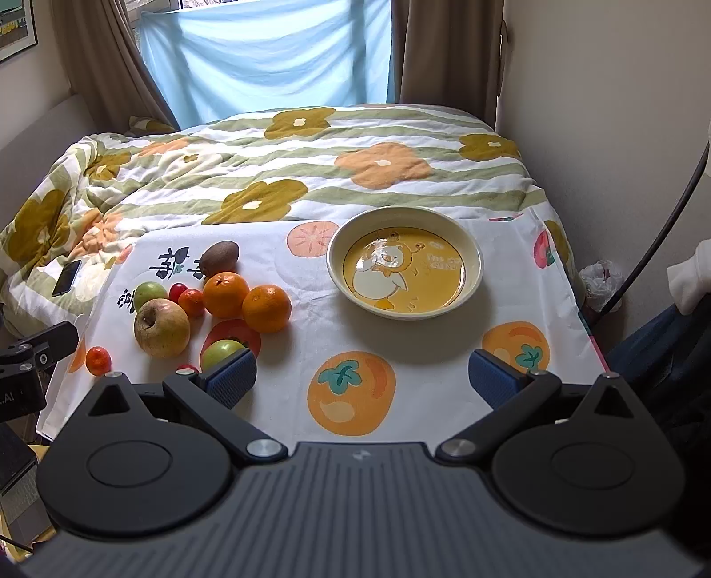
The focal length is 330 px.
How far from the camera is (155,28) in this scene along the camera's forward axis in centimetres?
109.1

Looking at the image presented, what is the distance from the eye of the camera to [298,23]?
123.4cm

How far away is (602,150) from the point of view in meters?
0.721

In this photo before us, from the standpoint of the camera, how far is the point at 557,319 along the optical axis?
1.106 ft

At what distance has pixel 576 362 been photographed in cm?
28.8

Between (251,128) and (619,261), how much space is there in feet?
4.561

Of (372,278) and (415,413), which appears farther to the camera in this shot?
(372,278)

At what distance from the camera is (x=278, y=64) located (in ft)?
4.513

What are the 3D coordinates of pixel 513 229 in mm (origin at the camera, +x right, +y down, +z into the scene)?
(245, -71, 489)

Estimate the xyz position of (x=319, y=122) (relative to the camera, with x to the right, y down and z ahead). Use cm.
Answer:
(-15.4, -58.4, 118.4)

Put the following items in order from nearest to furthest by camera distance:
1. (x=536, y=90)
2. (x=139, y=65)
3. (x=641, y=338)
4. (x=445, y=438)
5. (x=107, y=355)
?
(x=445, y=438)
(x=107, y=355)
(x=641, y=338)
(x=536, y=90)
(x=139, y=65)

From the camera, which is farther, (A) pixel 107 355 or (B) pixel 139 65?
(B) pixel 139 65

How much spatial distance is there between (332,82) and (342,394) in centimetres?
158.6

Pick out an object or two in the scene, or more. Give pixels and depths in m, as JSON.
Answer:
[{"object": "plate", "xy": [472, 249], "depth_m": 0.422}, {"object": "printed cloth", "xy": [427, 351], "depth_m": 0.355}]

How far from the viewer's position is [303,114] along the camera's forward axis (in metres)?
1.236

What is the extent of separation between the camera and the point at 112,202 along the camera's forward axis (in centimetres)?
93.7

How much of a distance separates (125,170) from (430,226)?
121.1 cm

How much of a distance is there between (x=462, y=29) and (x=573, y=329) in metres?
1.451
